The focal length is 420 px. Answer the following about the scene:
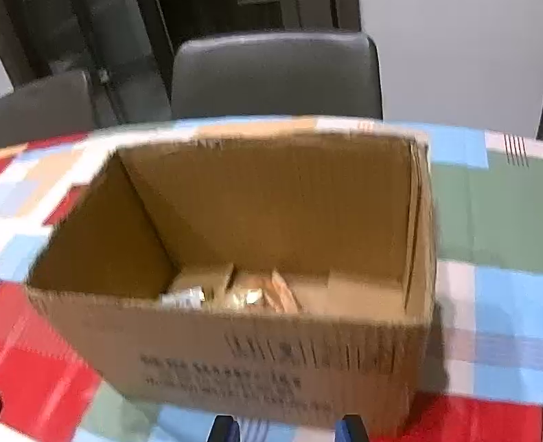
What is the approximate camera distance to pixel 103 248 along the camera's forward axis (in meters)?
0.313

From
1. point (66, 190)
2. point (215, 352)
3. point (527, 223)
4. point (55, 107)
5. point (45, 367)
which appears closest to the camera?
point (215, 352)

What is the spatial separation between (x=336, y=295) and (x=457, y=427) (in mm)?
148

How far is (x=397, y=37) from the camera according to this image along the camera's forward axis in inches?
47.50

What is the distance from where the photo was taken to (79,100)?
2.615 ft

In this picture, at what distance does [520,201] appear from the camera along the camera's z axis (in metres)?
0.427

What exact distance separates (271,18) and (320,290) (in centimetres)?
330.9

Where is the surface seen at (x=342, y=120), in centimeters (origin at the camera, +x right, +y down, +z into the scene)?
(10.2, -14.9, 60.4)

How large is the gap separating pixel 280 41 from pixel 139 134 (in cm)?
28.2

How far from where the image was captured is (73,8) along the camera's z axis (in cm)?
148.9

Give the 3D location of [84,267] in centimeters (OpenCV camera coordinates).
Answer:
(-13.8, 2.9, 28.9)

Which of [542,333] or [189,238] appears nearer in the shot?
[542,333]

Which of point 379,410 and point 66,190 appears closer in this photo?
point 379,410

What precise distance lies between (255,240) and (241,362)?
0.524 ft

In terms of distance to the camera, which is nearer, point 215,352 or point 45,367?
point 215,352

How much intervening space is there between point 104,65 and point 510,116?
1619 millimetres

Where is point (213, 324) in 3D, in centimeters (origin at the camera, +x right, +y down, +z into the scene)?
(-2.7, 4.8, 19.2)

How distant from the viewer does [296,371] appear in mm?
210

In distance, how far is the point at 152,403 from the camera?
1.041ft

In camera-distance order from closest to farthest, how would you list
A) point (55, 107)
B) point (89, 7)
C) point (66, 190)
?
point (66, 190) → point (55, 107) → point (89, 7)

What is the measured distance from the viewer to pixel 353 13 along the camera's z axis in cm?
119.6

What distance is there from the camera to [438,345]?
31.2 centimetres

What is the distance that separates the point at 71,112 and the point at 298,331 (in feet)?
2.681
